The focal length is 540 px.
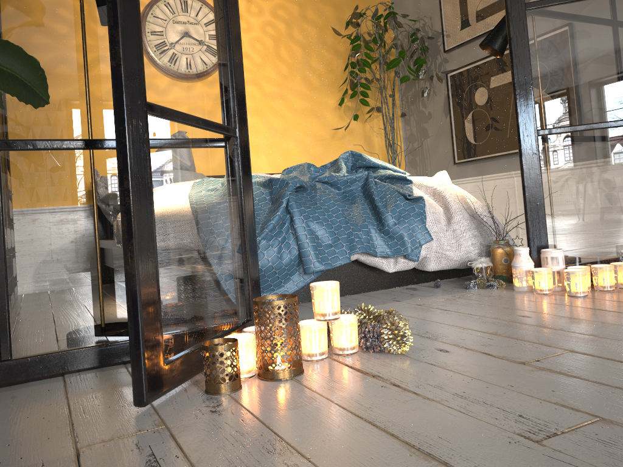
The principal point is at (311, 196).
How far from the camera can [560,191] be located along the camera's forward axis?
2.29 m

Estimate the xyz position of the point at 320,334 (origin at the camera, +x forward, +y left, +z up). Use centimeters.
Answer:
(140, -2, -36)

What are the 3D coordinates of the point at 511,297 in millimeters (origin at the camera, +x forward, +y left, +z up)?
(2107, -785, -395)

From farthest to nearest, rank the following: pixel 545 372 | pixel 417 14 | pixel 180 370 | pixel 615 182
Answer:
pixel 417 14
pixel 615 182
pixel 180 370
pixel 545 372

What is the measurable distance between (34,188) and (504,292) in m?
1.78

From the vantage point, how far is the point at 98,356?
1505 millimetres

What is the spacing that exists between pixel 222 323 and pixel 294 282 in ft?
2.58

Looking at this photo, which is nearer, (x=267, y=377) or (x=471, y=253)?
(x=267, y=377)

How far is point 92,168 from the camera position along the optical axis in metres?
1.54

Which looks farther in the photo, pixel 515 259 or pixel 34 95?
pixel 515 259

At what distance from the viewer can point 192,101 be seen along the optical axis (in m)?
1.44

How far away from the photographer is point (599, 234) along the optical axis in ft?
7.36

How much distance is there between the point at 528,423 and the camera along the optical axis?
915mm

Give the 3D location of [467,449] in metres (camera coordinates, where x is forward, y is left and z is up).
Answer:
(0.83, -0.24, -0.39)

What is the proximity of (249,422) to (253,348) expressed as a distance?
30 centimetres

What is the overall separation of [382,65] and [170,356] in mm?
3902

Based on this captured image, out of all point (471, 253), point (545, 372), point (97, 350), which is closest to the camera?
point (545, 372)

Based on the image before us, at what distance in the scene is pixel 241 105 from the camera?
1726 millimetres

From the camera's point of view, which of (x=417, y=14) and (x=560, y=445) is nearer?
(x=560, y=445)

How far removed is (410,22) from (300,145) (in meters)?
1.63

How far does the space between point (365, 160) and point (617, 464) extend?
7.75ft

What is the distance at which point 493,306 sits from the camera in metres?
1.97

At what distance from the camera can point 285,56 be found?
4817mm
